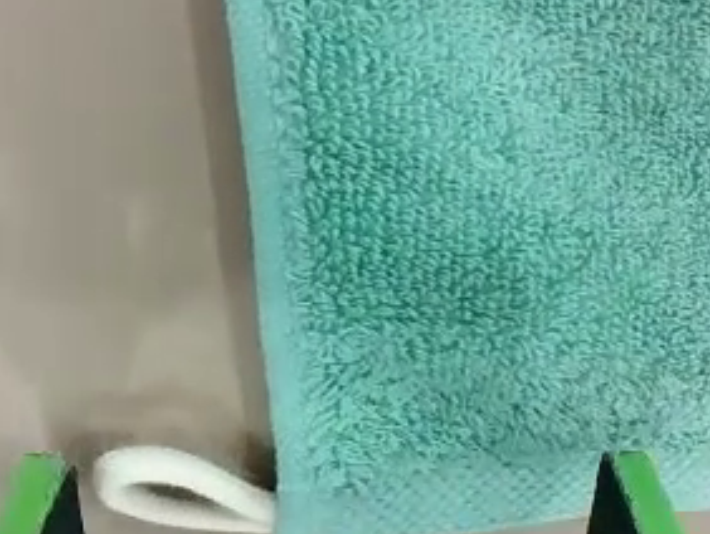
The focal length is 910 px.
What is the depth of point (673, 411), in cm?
15.4
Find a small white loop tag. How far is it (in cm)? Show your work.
Position in the image: (132, 474)
Opposite edges: (93, 474), (272, 504)
Size in the image = √((272 - 93)² + (504 - 474)²) = 181 px
Physical size ≈ 3.1 cm
Depth = focal length · physical size / size in the image = 910 · 3.1 / 181 = 15.6 cm
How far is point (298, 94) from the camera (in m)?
0.123
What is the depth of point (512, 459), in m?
0.155
